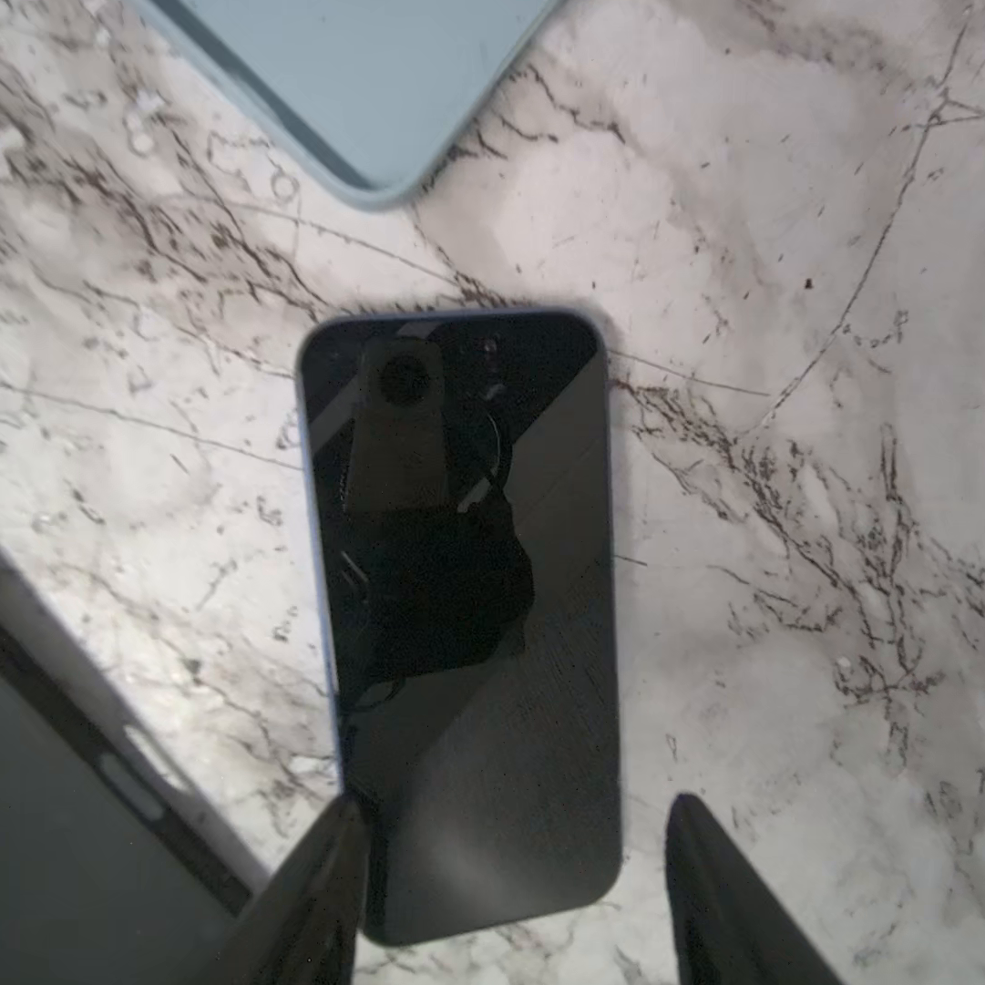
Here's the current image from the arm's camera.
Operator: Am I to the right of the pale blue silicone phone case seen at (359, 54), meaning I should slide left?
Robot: yes
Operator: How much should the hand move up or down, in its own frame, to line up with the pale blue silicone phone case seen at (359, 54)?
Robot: 11 centimeters up
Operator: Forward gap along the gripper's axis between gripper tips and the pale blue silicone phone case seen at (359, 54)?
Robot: around 10 centimeters
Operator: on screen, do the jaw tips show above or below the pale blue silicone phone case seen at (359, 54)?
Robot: below
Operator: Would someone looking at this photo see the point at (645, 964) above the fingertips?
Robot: no
